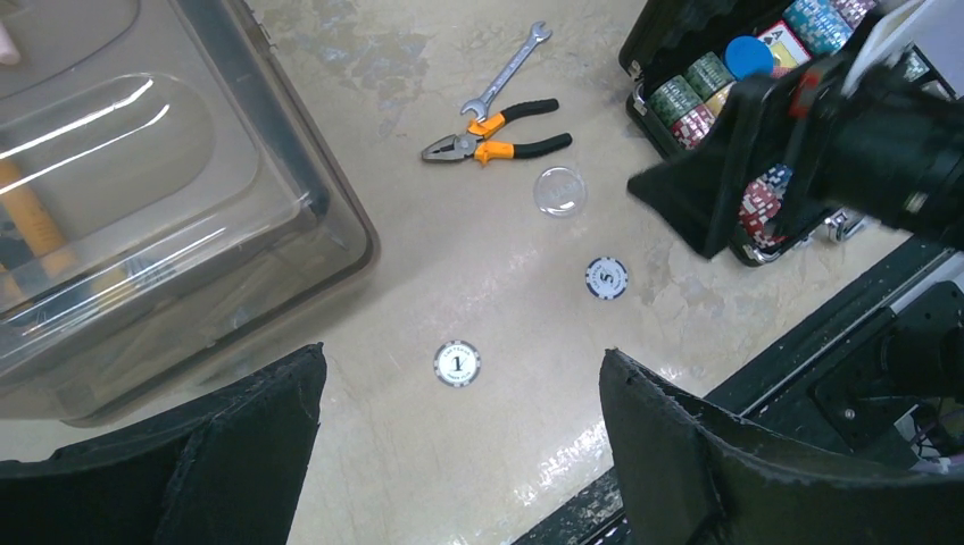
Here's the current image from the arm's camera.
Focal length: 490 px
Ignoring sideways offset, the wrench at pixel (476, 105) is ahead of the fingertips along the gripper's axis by 14.0 inches.
